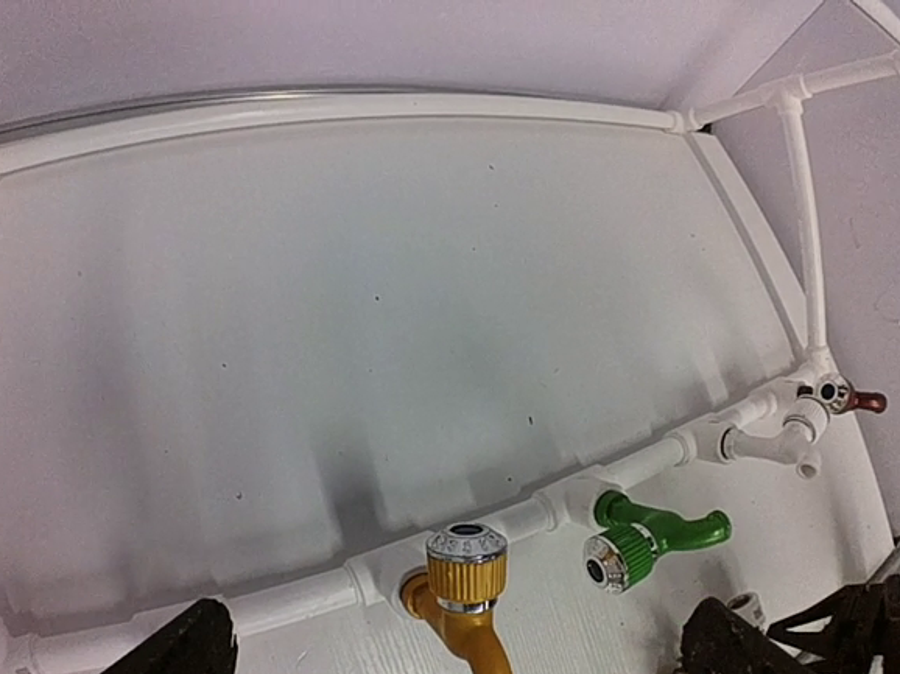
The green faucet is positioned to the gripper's right.
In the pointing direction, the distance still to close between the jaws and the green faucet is one hundred fifty-two millimetres.
